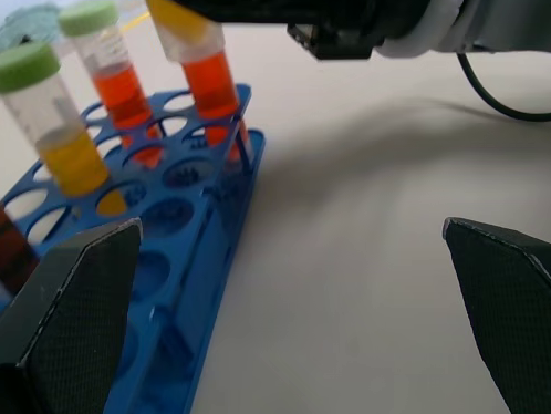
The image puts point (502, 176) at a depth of 25.0 centimeters.
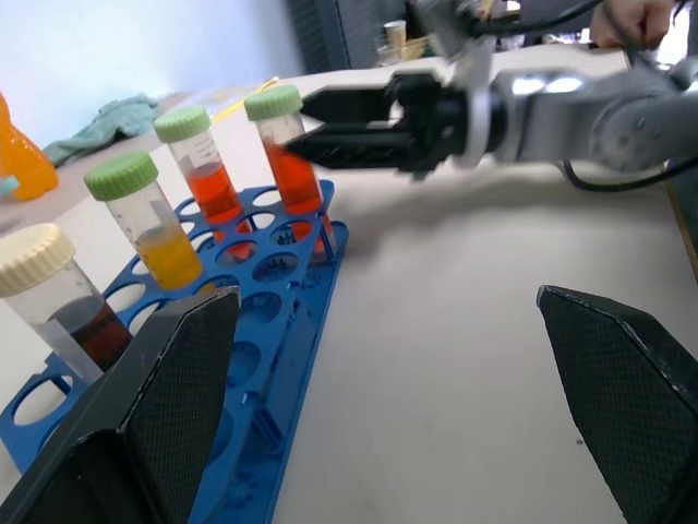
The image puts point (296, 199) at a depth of 29.0 centimeters.
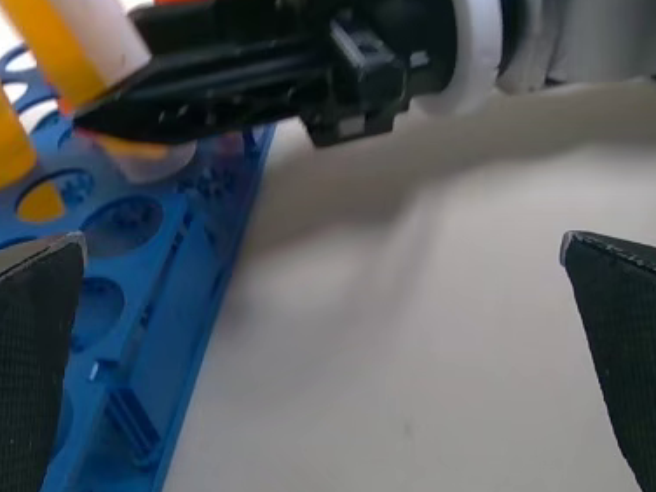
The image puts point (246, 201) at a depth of 26.6 centimeters.
